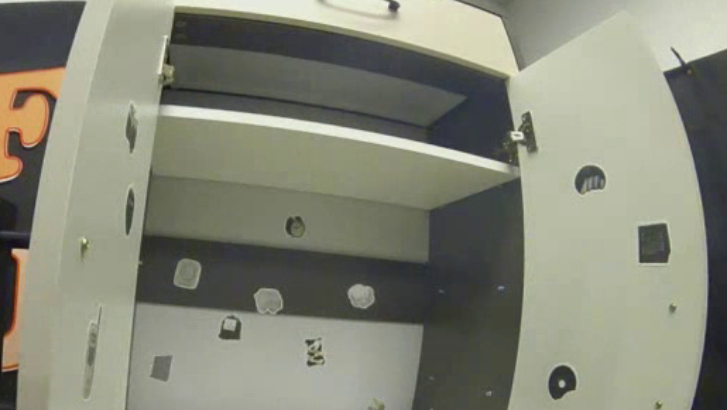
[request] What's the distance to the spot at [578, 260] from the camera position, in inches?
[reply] 19.3 inches.
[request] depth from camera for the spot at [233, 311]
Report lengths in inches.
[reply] 28.4 inches.
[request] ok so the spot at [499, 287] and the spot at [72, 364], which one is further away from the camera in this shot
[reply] The spot at [499, 287].
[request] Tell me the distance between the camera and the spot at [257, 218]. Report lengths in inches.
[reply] 30.9 inches.
